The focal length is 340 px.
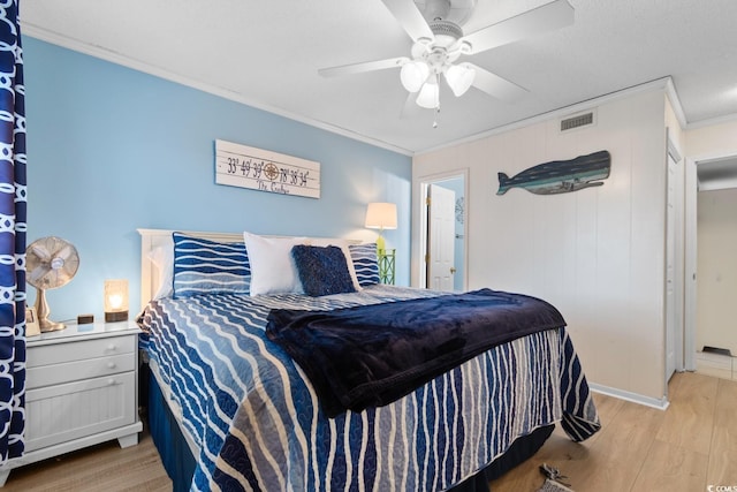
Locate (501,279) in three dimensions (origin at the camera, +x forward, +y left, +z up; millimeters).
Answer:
(3430, -1334, -335)

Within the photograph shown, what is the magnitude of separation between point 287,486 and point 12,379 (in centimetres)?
150

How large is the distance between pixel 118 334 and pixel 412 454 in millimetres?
1702

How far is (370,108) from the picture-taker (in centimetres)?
309

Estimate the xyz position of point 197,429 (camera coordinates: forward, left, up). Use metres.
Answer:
(1.14, 0.57, -0.61)

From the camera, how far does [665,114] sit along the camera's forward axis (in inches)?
98.4

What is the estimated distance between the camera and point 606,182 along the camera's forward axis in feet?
9.04

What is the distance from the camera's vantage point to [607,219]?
2.74 metres

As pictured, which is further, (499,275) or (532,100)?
(499,275)

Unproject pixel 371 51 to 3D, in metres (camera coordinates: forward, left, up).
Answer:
(2.18, -0.02, 1.24)

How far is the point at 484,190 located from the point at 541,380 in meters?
2.27

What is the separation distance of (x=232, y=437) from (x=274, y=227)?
244 centimetres

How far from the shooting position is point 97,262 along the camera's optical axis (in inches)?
87.9

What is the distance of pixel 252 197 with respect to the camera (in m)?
2.98

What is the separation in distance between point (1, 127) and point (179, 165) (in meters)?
1.11

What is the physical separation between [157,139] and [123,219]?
0.62 metres

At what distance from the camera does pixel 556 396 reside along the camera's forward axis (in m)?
1.83

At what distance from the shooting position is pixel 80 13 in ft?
6.25

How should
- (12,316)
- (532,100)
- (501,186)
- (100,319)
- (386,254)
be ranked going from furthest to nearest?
(386,254), (501,186), (532,100), (100,319), (12,316)

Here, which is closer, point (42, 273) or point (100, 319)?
point (42, 273)

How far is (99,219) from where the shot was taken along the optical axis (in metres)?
2.24

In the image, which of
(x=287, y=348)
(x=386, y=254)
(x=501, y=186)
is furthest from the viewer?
(x=386, y=254)

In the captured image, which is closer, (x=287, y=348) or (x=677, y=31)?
(x=287, y=348)
